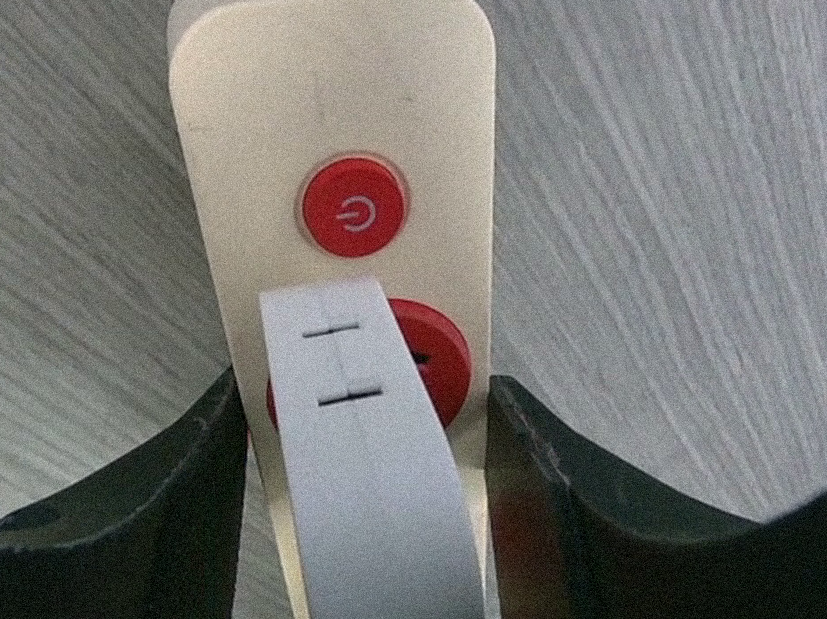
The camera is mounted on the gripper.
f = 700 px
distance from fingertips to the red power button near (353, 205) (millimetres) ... 56
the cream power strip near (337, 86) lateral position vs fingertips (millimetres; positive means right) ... -4
